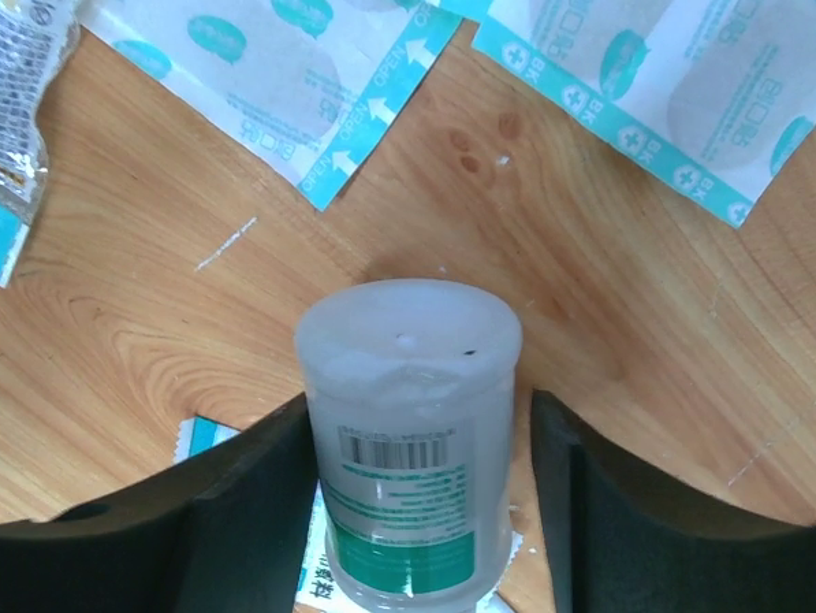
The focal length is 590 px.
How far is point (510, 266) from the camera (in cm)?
13.5
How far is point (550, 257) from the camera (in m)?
0.133
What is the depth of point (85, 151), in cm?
13.4
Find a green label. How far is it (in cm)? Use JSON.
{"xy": [424, 568], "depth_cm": 11.5}
